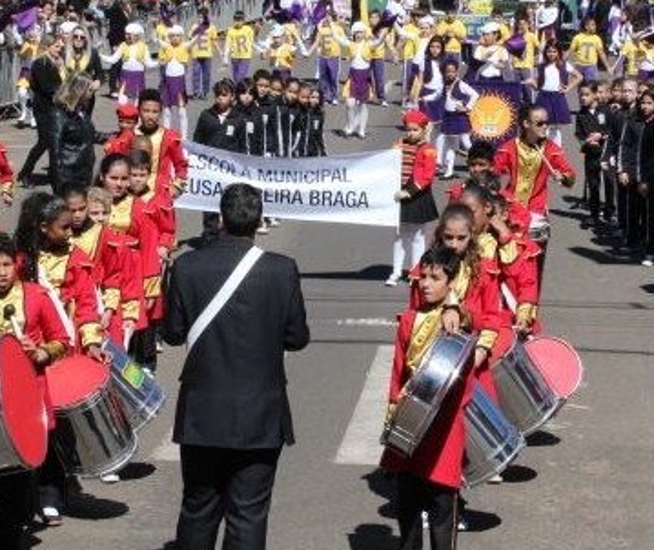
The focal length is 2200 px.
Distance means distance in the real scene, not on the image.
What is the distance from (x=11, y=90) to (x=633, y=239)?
43.0 feet

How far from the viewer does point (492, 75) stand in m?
27.3

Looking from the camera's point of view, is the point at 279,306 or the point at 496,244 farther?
the point at 496,244

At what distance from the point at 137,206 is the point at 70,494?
3.00 meters

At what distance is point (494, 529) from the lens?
10.6 m

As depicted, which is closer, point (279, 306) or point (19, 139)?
point (279, 306)

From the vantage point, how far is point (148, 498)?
11.1 m

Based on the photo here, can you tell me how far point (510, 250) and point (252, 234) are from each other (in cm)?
325

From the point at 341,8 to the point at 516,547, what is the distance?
33.0m

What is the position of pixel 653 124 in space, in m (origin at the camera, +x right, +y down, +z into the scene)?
(2.90, -1.34, 19.48)

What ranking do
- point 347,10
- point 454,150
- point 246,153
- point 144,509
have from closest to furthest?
point 144,509
point 246,153
point 454,150
point 347,10

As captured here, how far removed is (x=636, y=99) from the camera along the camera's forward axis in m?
20.7

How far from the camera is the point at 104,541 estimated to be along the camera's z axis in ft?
33.6

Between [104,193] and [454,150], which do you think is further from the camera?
[454,150]

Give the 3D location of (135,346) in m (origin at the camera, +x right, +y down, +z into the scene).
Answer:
(-1.21, 0.46, 14.02)

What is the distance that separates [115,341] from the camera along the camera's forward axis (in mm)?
11508

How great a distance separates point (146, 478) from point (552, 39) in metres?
21.4

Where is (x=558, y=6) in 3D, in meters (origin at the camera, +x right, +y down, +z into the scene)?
(4.62, -5.37, 43.71)

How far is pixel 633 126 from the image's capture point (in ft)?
68.3

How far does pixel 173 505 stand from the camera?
10.9 meters

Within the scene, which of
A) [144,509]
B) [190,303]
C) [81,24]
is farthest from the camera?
[81,24]

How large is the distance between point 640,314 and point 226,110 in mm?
4515

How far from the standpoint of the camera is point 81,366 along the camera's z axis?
398 inches
